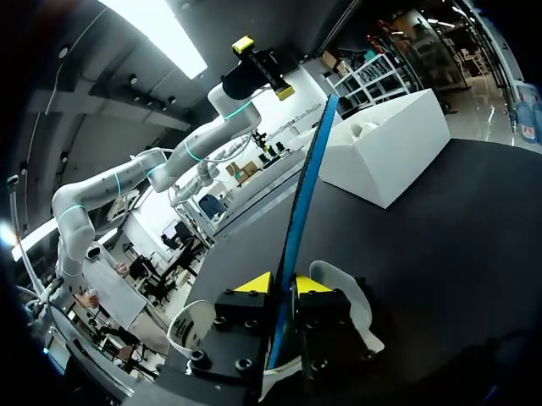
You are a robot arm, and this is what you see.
> please estimate depth for the surface at (136, 210)
A rough figure will do. Tell me briefly.
The camera sees the surface at (136, 210) at a depth of 4.2m.
> distance the surface at (302, 87) and the surface at (243, 63)
A rough figure will do. Tell me briefly.
distance from the surface at (302, 87) to the surface at (243, 63) is roughly 4.6m
> How far from the camera would you say the surface at (204, 98) is? A rough figure will do. Tell me briefly.
The surface at (204, 98) lies at roughly 3.7m from the camera.
